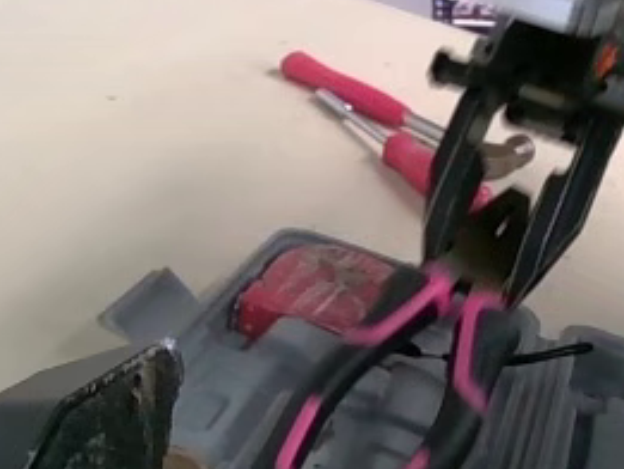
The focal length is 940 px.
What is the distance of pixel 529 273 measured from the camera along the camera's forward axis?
34.7cm

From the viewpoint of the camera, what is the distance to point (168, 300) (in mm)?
355

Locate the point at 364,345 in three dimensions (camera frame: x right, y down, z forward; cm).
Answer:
(1.9, 3.8, 31.9)

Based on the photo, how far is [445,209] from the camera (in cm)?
36.1

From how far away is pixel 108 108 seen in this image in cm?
54.4

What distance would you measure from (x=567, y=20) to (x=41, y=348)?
0.211 metres

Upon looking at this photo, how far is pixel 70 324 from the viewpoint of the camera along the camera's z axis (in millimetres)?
356

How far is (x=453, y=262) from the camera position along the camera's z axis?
0.376 metres

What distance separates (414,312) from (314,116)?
0.273 metres

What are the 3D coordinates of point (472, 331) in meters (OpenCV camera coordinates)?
(0.055, 0.033, 0.312)

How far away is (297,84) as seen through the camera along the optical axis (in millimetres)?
623

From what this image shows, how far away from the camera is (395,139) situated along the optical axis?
0.518 m

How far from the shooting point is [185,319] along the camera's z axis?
34.6cm

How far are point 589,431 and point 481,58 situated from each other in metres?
0.142

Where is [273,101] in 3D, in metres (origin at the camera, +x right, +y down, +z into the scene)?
(-0.022, -0.081, 0.592)
